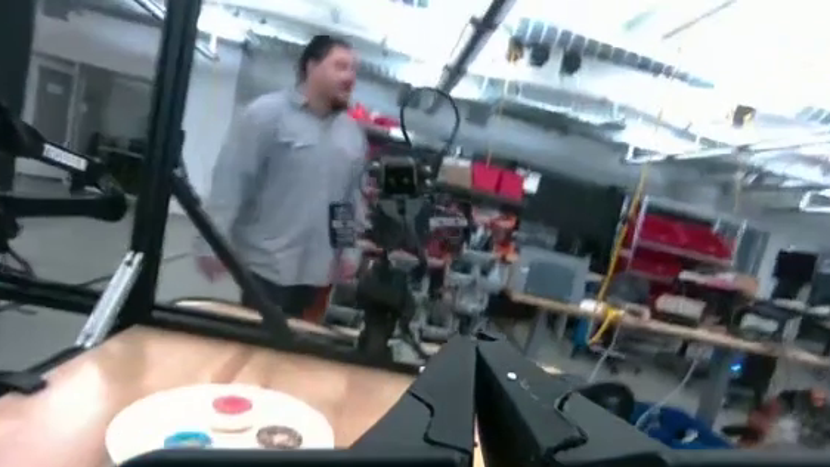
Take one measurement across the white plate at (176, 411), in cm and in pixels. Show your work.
Real span ≈ 19.6 cm
Edges: (108, 427), (319, 412)
Apparent span = √((319 − 108)² + (427 − 412)²) = 212 px
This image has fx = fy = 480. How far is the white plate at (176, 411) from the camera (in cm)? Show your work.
Distance from the camera = focal length × real span / apparent span = 480 × 19.6 / 212 = 44.4 cm
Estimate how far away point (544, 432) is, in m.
0.062
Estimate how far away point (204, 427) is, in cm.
45.3
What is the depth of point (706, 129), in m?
4.173
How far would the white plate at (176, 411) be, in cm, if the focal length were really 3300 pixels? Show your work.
Distance from the camera = focal length × real span / apparent span = 3300 × 19.6 / 212 = 305.1 cm
